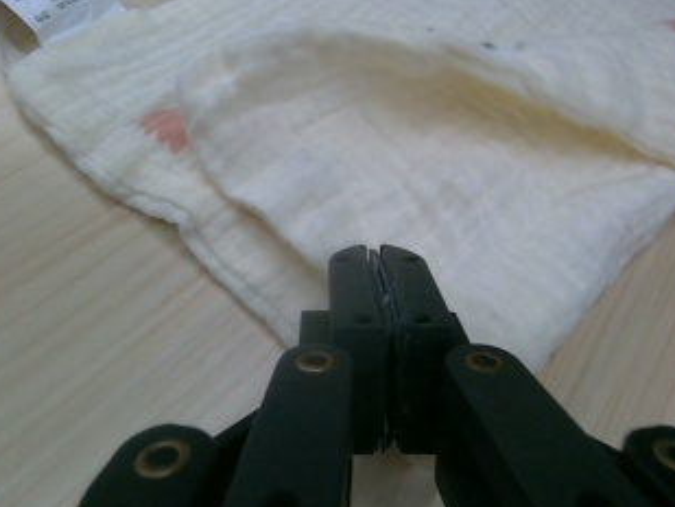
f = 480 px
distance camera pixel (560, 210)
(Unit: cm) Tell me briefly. 13.0 cm, roughly.
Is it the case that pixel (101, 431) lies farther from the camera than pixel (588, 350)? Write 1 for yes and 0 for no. 0
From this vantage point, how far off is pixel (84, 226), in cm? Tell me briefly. Roughly 11.6 cm.
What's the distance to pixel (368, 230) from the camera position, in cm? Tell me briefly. It's 11.4 cm away.
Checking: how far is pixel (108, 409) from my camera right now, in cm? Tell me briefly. It's 9.7 cm away.
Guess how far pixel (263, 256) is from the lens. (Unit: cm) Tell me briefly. Roughly 10.3 cm.
